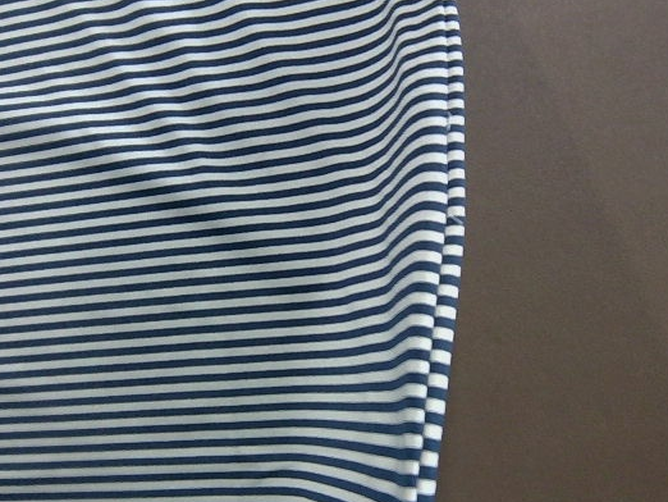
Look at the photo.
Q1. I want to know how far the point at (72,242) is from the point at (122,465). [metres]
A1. Going straight from the point at (72,242) to the point at (122,465) covers 0.088 metres.

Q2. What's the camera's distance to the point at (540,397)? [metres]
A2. Seen from the camera, the point at (540,397) lies at a depth of 0.205 metres.

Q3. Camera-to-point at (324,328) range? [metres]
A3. Seen from the camera, the point at (324,328) lies at a depth of 0.212 metres.

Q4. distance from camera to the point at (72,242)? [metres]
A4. In camera coordinates, the point at (72,242) has a depth of 0.239 metres.

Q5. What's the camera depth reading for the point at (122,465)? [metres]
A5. The point at (122,465) is at a depth of 0.217 metres.

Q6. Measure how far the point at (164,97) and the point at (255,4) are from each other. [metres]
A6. The Euclidean distance from the point at (164,97) to the point at (255,4) measures 0.052 metres.

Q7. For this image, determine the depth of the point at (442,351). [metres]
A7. From the viewpoint of this photo, the point at (442,351) is 0.193 metres away.

